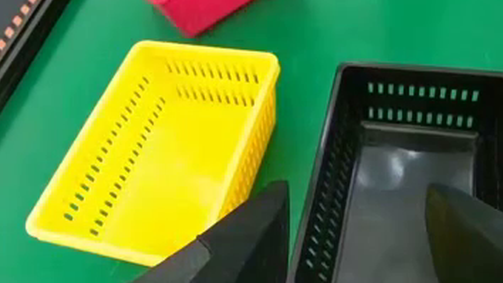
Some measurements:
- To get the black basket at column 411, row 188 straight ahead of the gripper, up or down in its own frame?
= down
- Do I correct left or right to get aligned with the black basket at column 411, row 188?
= right
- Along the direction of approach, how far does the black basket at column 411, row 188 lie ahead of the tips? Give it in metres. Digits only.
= 0.178
